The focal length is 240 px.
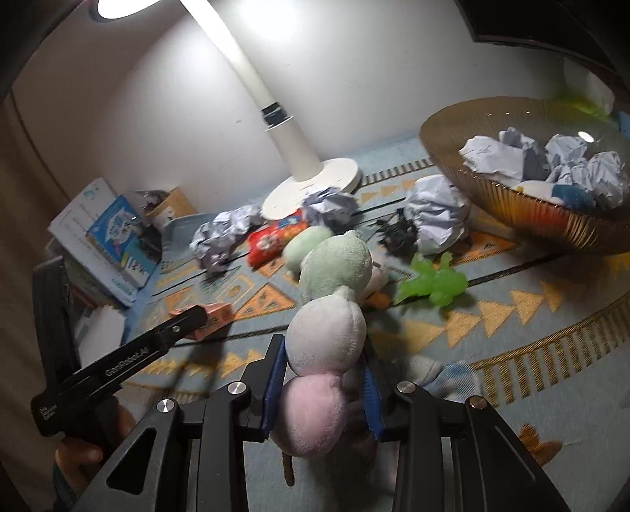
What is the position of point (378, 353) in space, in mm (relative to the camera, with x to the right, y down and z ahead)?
(40, 49, 150)

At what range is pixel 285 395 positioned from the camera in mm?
91

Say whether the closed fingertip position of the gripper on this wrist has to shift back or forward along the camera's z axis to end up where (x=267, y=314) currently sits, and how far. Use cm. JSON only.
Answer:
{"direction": "forward", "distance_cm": 9.4}

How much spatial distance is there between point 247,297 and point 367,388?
7.73 inches

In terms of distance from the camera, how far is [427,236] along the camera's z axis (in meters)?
0.163

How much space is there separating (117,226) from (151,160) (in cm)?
18.1

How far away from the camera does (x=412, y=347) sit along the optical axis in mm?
141

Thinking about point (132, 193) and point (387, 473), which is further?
point (132, 193)

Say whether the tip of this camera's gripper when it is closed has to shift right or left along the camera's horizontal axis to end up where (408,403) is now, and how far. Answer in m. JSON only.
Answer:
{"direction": "right", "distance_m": 0.029}

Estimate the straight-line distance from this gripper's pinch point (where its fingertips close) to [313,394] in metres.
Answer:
0.042

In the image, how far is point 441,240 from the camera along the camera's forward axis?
15.8 cm

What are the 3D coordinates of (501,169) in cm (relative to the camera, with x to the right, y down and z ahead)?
(14.5, -8.7, 13.6)

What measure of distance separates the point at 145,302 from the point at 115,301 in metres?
0.126

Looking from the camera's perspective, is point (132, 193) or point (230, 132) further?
point (132, 193)

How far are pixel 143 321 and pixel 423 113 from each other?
0.616 m

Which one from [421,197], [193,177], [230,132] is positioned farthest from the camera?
[193,177]

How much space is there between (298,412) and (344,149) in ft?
1.327

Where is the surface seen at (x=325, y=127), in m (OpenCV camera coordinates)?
(0.013, -0.254, 0.349)

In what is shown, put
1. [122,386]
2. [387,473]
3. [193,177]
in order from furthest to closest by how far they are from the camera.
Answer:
[193,177] → [122,386] → [387,473]

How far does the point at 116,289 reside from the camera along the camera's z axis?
42.8cm

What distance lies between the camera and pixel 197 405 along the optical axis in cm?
6.9

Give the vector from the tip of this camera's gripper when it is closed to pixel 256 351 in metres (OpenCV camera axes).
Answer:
(-0.054, 0.026, 0.069)

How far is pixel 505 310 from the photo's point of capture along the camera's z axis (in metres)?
0.122

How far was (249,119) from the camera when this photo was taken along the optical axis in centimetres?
34.5

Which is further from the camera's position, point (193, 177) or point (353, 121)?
point (193, 177)

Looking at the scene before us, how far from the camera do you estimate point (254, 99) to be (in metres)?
0.266

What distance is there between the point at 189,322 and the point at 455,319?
7.84 inches
